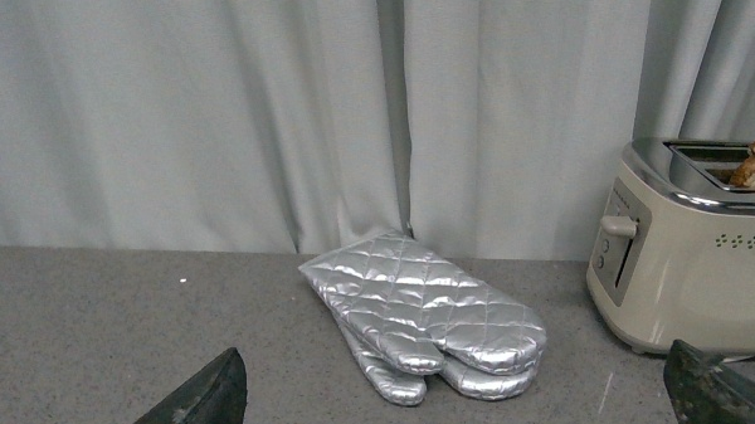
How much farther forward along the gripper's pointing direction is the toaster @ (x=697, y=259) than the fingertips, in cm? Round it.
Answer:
Around 31 cm to go.
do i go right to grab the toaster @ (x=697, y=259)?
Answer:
yep
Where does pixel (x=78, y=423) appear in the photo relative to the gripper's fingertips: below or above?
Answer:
Pixel (x=78, y=423) appears below the gripper's fingertips in the photo.
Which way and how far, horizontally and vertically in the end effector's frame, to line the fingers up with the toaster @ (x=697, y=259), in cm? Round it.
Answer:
It's 25 cm to the right and 15 cm down in the gripper's frame.
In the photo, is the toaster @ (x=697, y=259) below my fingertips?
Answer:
Nope.
